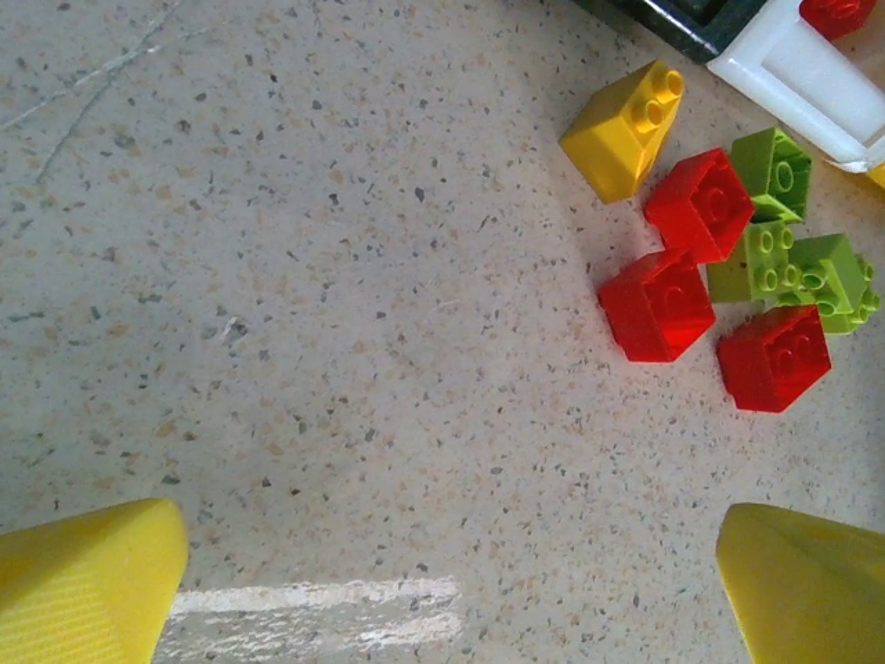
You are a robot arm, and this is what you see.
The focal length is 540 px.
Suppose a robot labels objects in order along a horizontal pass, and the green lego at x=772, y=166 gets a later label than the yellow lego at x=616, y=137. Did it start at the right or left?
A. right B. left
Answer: B
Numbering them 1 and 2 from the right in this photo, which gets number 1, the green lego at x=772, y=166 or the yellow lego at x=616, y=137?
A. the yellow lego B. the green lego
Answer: B
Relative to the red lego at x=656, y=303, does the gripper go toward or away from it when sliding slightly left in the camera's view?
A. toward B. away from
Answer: B
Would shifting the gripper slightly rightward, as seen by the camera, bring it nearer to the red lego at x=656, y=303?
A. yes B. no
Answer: A
